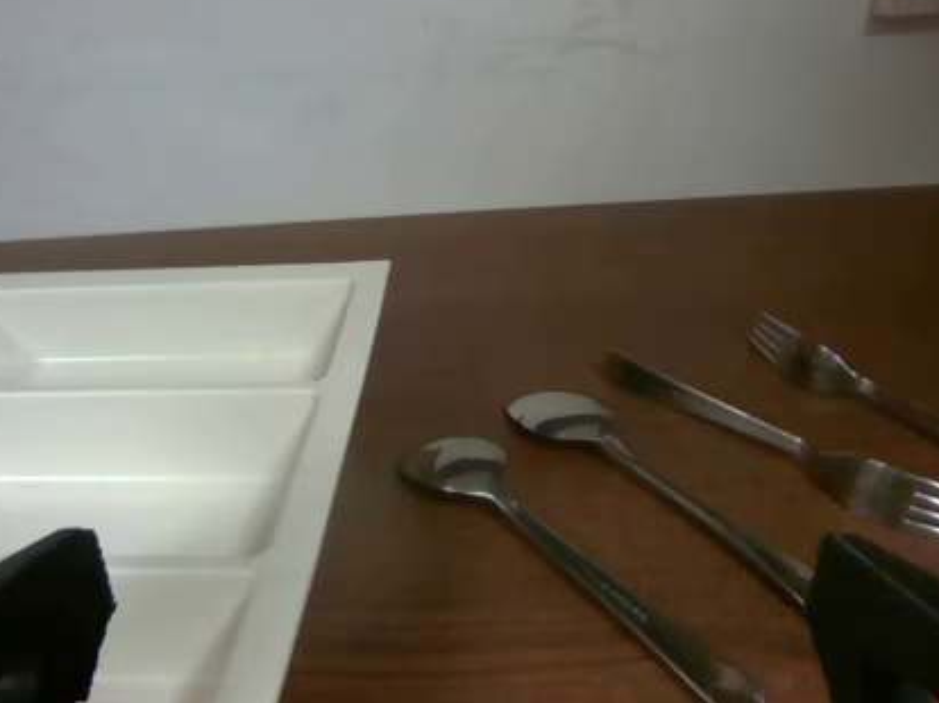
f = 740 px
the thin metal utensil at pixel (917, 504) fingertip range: 30 cm.
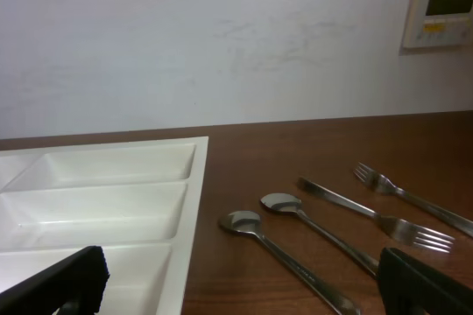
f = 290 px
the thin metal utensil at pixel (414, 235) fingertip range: 30 cm.
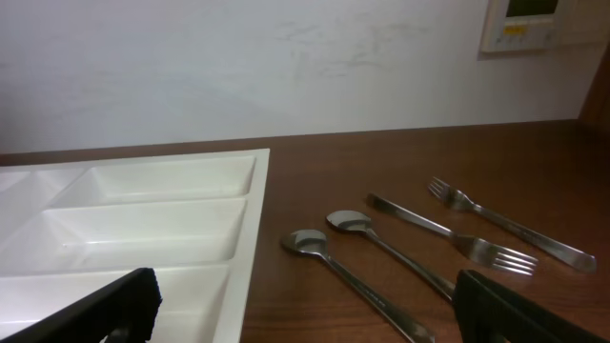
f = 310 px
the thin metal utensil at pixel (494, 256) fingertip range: 30 cm.
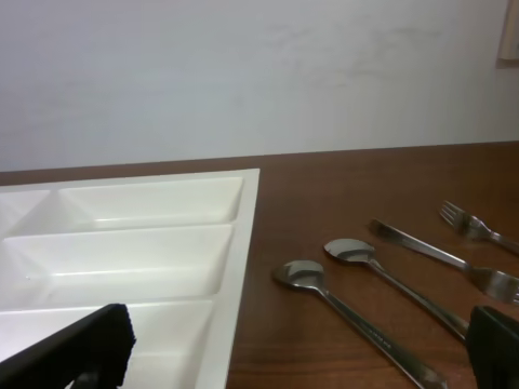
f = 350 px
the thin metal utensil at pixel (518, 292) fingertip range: 30 cm.
